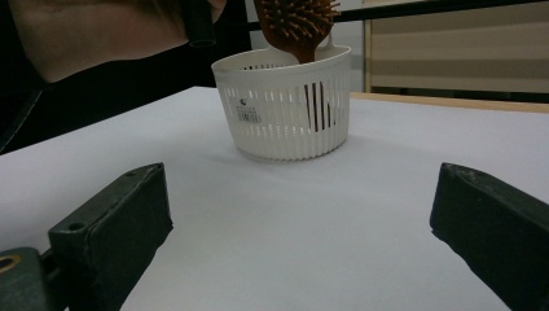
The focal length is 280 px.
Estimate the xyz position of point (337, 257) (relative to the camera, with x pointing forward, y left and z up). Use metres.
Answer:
(0.186, -0.042, -0.068)

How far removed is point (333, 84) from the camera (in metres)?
0.277

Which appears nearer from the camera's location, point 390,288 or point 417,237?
point 390,288

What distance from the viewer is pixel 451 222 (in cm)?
8.0

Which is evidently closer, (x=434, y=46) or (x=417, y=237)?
(x=417, y=237)

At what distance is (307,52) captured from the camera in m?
0.296

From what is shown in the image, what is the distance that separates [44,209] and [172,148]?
0.152 metres

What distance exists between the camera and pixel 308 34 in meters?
0.284

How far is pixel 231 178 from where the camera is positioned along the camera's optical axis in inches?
11.59

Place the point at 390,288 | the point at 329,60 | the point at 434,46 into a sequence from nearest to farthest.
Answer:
the point at 390,288 < the point at 329,60 < the point at 434,46

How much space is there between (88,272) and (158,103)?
2.039ft

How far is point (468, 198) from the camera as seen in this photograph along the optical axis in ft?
0.241

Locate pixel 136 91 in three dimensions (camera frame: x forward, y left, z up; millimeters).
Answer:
(1017, 498, 231)

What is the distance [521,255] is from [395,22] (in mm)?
1448

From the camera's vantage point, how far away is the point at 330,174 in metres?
0.275

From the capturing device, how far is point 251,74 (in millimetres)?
264

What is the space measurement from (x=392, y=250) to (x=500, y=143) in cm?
19.5

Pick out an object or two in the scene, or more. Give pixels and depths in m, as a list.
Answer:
- counter [291, 227]: 0.217 m
- hairbrush [298, 22]: 0.280 m
- basket [285, 108]: 0.276 m
